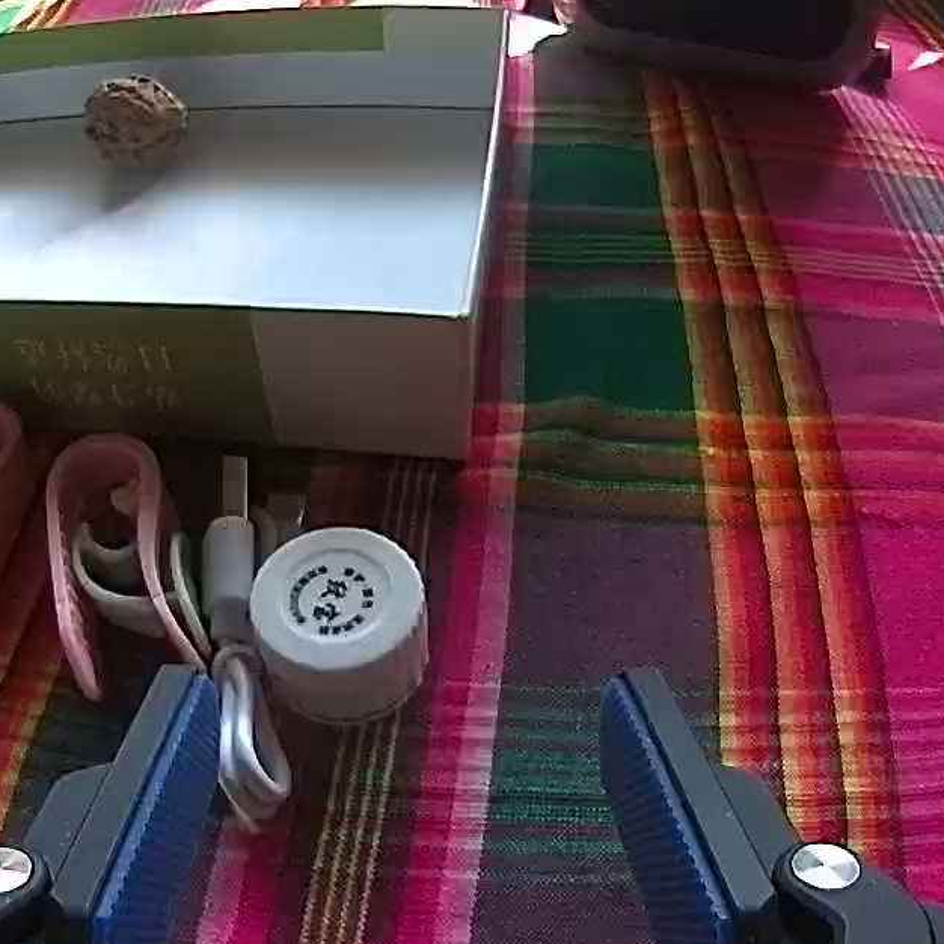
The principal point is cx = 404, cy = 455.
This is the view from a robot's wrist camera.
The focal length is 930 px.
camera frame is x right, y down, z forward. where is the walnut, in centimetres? (-7.3, -9.6, 23.9)
